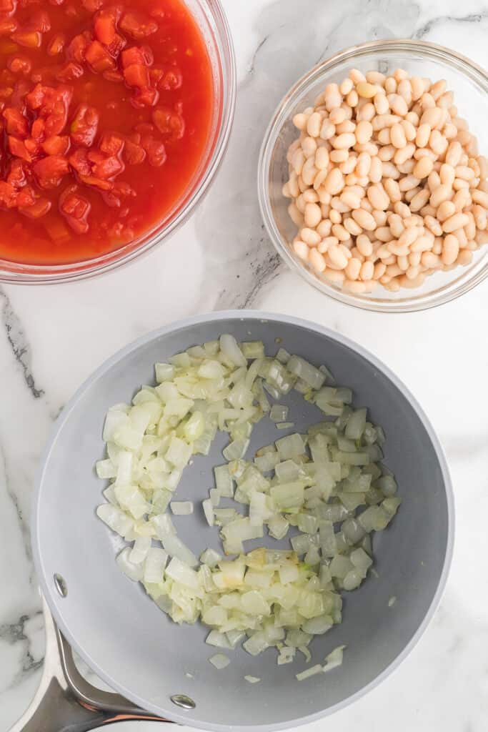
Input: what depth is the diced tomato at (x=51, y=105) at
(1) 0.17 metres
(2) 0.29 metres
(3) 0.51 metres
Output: (3) 0.51 metres
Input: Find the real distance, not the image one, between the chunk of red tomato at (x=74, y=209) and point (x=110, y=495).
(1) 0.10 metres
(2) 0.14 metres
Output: (2) 0.14 metres
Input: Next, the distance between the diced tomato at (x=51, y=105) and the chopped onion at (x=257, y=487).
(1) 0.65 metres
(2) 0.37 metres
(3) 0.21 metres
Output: (3) 0.21 metres
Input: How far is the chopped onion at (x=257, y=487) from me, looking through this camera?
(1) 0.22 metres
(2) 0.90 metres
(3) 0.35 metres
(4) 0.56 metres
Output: (4) 0.56 metres
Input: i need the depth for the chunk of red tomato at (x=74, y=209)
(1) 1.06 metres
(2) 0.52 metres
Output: (2) 0.52 metres
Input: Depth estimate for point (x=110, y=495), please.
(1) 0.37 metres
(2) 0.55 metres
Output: (2) 0.55 metres
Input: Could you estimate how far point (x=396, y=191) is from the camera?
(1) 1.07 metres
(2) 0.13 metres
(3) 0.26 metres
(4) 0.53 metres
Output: (4) 0.53 metres
